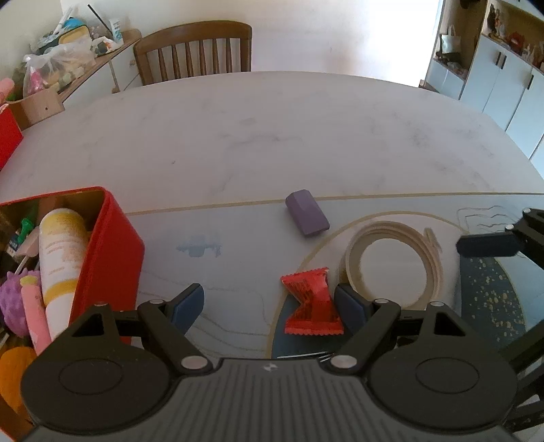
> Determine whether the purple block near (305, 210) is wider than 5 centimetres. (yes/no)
no
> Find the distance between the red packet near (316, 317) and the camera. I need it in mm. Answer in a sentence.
The red packet near (316, 317) sits 139 millimetres from the camera.
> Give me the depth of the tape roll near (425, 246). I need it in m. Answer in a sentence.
In this image, the depth of the tape roll near (425, 246) is roughly 0.163 metres.
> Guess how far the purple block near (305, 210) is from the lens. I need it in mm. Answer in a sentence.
Seen from the camera, the purple block near (305, 210) lies at a depth of 194 millimetres.
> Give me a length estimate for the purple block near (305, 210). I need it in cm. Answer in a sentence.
Judging from the image, the purple block near (305, 210) is about 3.8 centimetres long.
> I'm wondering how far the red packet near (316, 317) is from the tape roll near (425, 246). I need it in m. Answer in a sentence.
Going straight from the tape roll near (425, 246) to the red packet near (316, 317) covers 0.099 metres.
